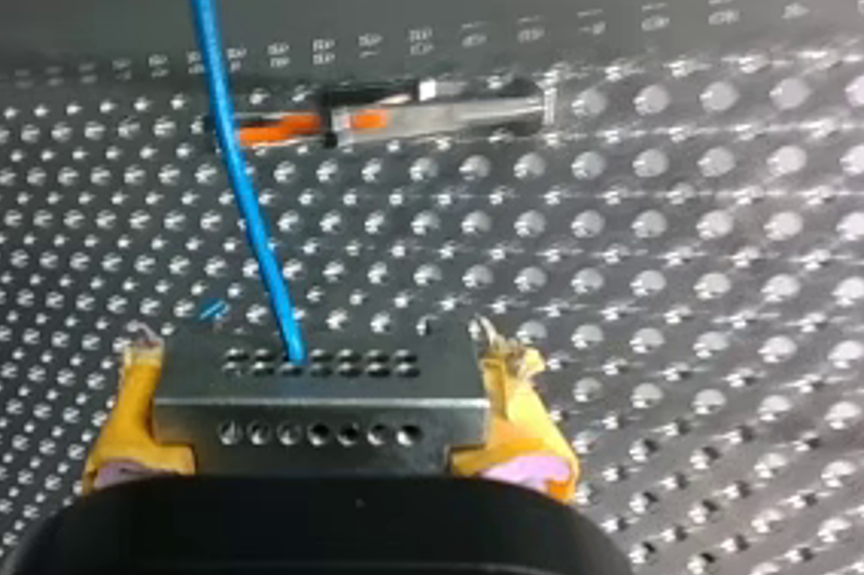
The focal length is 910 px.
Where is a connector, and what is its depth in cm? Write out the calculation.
Position in the image: (314, 409)
Edge pixels: (156, 398), (485, 398)
Apparent size = 485 - 156 = 329 px
Real size ≈ 4.3 cm
Distance from the camera = focal length × real size / apparent size = 910 × 4.3 / 329 = 11.9 cm
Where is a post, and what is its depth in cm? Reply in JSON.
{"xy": [466, 98], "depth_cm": 32.7}
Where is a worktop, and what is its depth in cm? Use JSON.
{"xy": [740, 333], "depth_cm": 30.1}
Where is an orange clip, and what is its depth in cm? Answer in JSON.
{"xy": [272, 132], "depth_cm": 36.7}
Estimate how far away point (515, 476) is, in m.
0.121
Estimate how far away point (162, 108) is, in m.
0.393
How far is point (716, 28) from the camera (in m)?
0.283
